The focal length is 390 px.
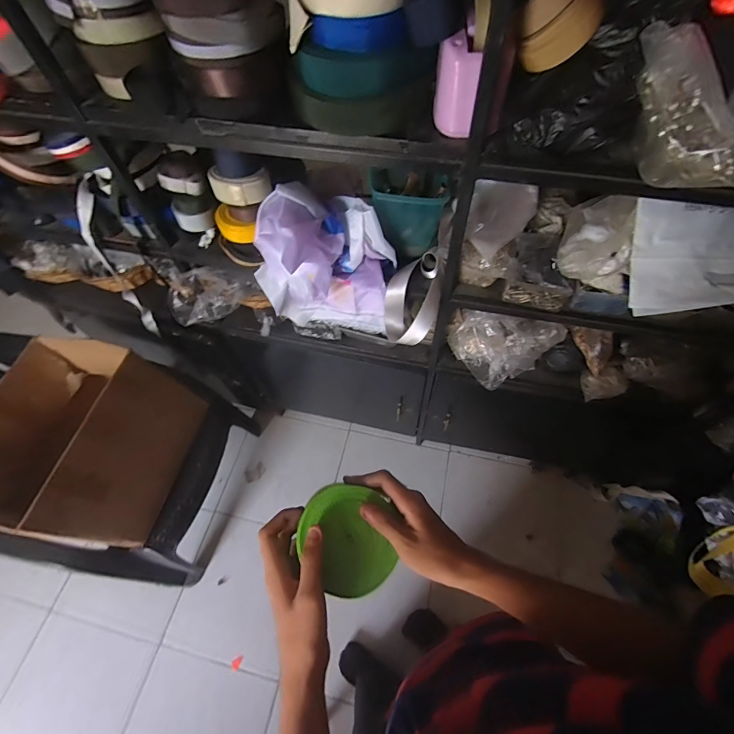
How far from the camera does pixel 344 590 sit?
14.63 inches

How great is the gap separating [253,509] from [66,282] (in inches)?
36.54

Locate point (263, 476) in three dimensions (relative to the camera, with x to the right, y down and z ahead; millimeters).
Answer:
(-390, 411, 1495)

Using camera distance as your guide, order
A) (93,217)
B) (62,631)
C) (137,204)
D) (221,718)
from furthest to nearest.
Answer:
(62,631) > (221,718) > (93,217) > (137,204)

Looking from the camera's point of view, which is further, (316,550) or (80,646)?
(80,646)

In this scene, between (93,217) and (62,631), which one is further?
(62,631)

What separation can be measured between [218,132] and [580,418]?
131.3 centimetres

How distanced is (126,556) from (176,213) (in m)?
0.91

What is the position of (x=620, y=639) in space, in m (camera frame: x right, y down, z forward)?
(0.220, 0.235, 0.338)

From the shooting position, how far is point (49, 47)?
19.59 inches

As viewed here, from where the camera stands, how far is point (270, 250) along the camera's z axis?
2.250 feet

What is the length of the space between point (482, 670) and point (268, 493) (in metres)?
1.18

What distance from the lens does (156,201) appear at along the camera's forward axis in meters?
0.70

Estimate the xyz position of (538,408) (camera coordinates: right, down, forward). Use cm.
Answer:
(61.5, 14.7, 136.7)

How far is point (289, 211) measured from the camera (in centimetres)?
63.9

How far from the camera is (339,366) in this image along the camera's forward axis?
4.983 ft

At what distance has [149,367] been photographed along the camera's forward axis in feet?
3.41

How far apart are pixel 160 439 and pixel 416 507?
91.3cm

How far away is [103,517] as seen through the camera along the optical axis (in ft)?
3.16

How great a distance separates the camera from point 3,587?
133.1cm

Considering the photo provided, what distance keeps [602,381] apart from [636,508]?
77.1 cm

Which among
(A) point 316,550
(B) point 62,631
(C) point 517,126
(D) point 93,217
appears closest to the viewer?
(A) point 316,550

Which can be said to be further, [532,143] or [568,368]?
[568,368]
